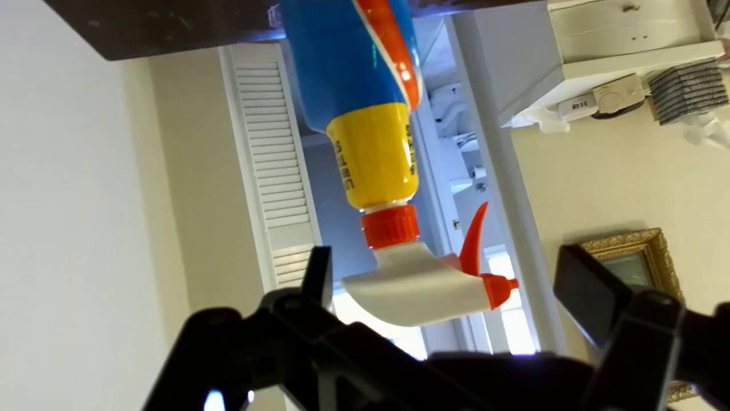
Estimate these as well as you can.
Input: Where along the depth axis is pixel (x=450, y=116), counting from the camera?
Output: 253.7 cm
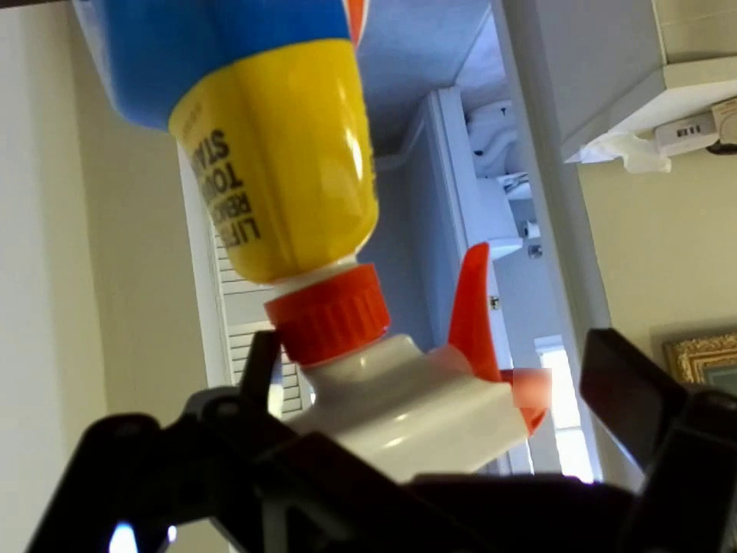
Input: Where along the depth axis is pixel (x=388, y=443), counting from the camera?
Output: 15.0 cm
